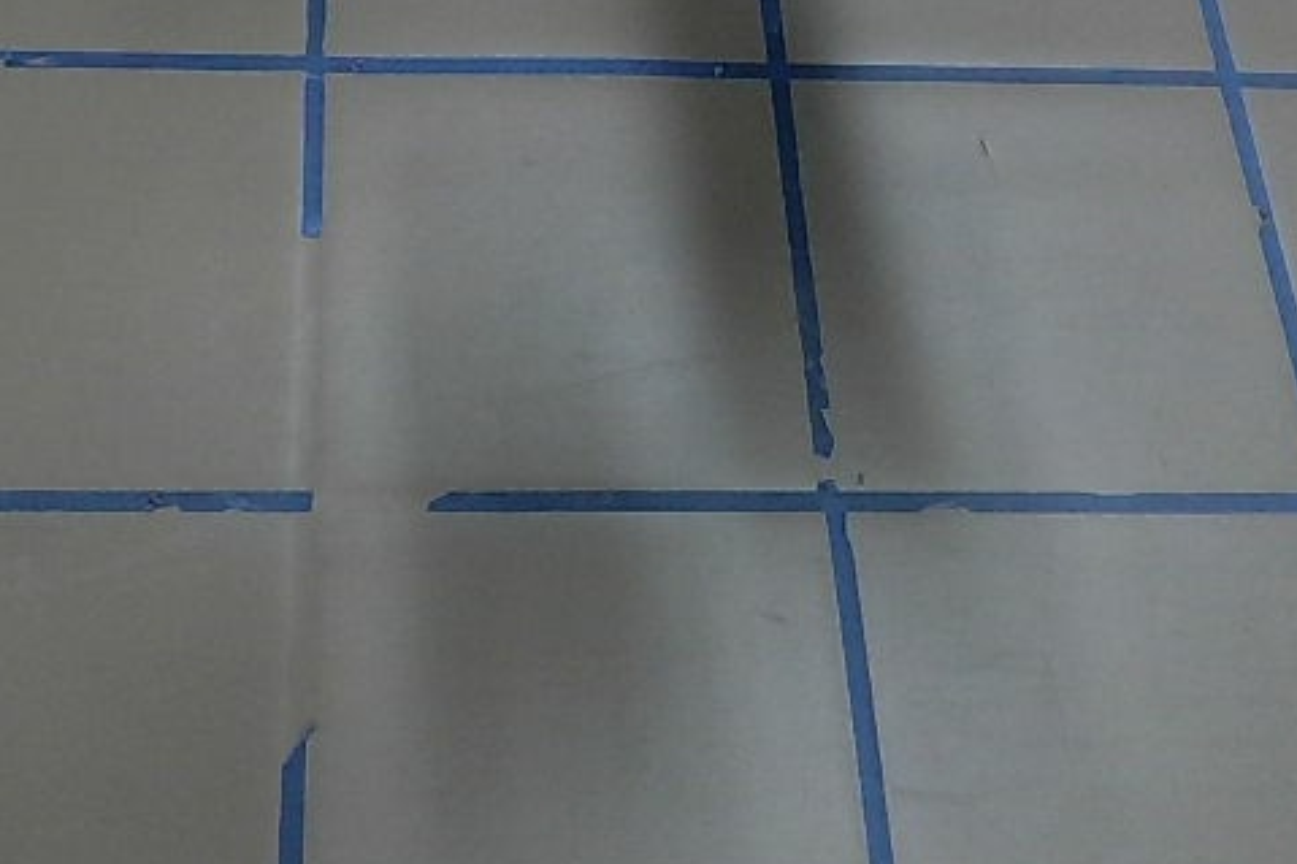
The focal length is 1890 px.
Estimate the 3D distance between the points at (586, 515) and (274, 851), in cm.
20.0
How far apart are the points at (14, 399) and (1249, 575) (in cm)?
56.9
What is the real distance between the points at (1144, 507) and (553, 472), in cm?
27.2
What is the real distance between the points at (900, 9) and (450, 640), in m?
0.42
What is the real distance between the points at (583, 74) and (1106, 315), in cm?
28.4
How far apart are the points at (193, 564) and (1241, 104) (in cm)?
58.6
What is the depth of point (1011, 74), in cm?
98.7
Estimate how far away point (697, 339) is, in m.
0.90
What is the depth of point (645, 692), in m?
0.81
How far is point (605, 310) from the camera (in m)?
0.90
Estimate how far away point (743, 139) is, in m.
0.96
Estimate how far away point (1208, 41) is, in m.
1.00
